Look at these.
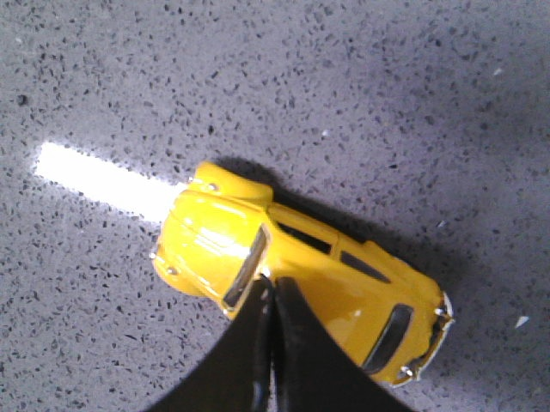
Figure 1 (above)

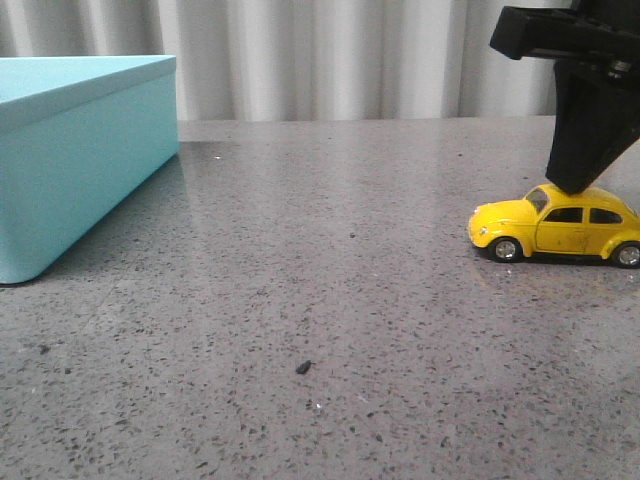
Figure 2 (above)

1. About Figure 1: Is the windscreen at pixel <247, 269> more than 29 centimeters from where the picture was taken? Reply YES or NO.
NO.
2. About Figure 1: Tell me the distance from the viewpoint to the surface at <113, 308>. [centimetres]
17.5 centimeters.
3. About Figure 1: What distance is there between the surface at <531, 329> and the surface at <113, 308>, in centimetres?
16.4 centimeters.
